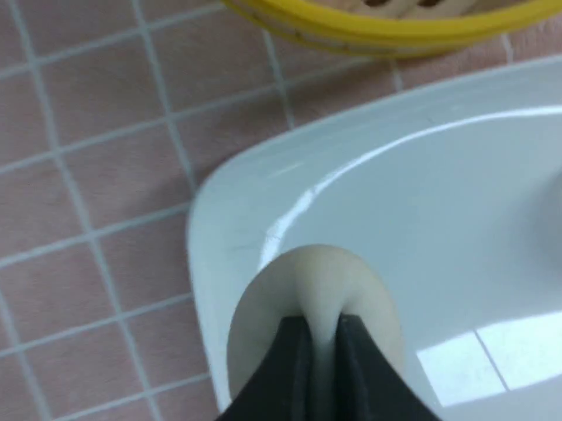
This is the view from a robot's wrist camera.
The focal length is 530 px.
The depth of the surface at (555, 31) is 22 cm.
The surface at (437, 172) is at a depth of 22 cm.
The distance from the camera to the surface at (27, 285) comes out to 24 cm.
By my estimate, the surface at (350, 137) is 22 cm from the camera.
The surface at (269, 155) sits 21 cm from the camera.
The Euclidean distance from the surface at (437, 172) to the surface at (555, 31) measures 8 cm.
